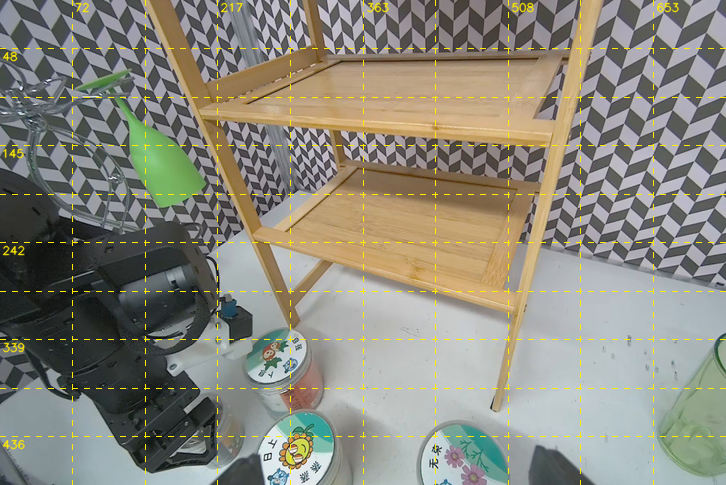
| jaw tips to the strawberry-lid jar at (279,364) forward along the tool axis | 22.9 centimeters |
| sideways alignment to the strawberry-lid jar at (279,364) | left: 11.7 centimeters |
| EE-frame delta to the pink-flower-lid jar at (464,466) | right: 7.4 centimeters, down: 17.1 centimeters and forward: 12.1 centimeters |
